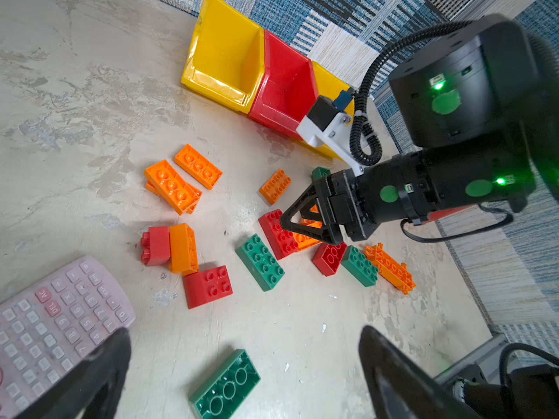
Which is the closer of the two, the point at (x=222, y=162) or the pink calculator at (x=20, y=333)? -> the pink calculator at (x=20, y=333)
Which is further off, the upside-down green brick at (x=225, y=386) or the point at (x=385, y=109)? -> the point at (x=385, y=109)
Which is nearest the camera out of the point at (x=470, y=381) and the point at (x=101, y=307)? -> the point at (x=101, y=307)
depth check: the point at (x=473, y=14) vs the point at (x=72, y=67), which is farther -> the point at (x=473, y=14)
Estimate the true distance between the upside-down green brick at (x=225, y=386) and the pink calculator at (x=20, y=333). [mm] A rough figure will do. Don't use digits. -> one hundred seventy-six millimetres
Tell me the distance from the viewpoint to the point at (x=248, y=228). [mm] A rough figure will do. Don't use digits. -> three hundred thirty-eight millimetres
